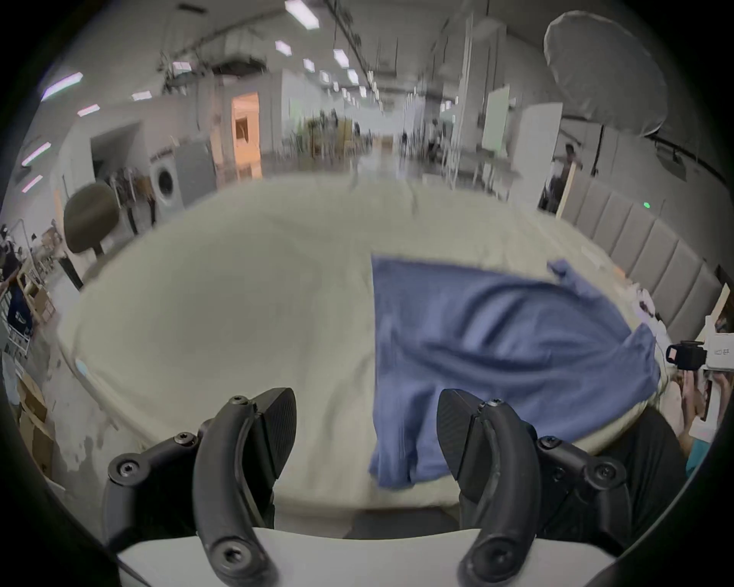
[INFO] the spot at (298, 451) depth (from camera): 14.1 centimeters
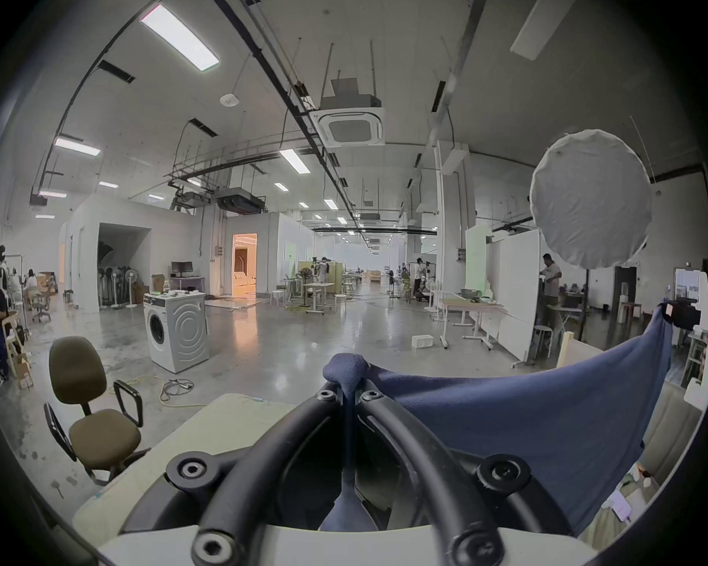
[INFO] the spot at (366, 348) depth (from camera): 324.1 centimeters
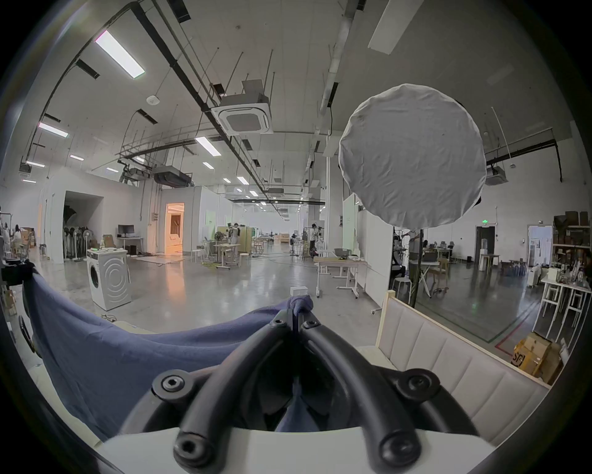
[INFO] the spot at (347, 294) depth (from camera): 332.5 centimeters
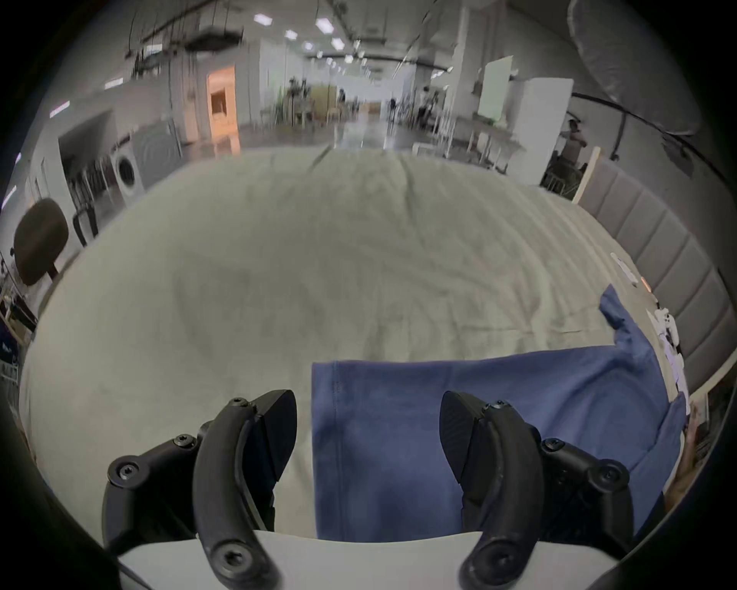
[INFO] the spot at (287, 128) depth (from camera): 392.9 centimeters
